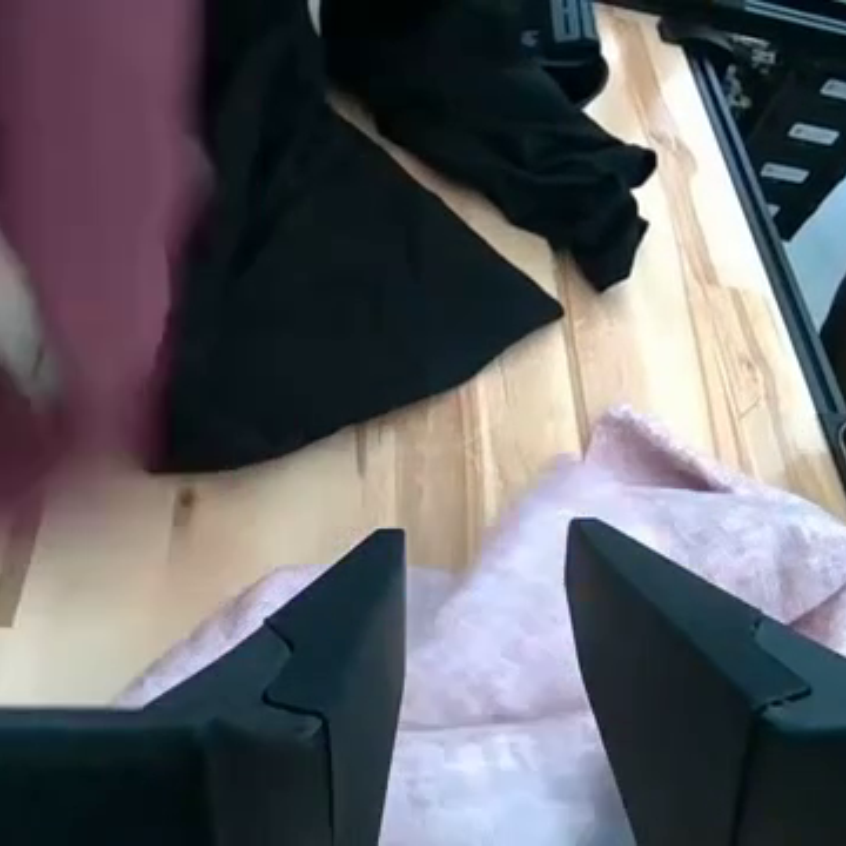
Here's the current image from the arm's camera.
**Question:** Which side of the image would the big black garment seen at 351,306 move toward on its way to the pink cloth seen at 504,779, the left or the right? Format: JSON
**Answer:** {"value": "right"}

**Question:** From what you can see on screen, is the big black garment seen at 351,306 up or down from the pink cloth seen at 504,779? Format: JSON
**Answer:** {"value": "up"}

**Question:** compared to the big black garment seen at 351,306, is the pink cloth seen at 504,779 closer to or farther from the camera? Format: JSON
**Answer:** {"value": "closer"}

